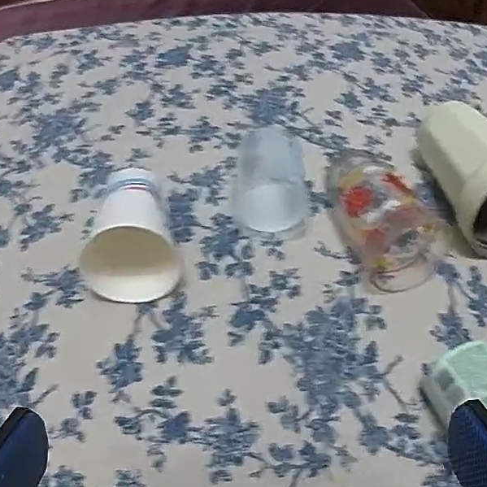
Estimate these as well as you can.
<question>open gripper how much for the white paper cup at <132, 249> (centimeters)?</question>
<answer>6.1</answer>
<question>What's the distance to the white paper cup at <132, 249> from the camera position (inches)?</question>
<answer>12.8</answer>
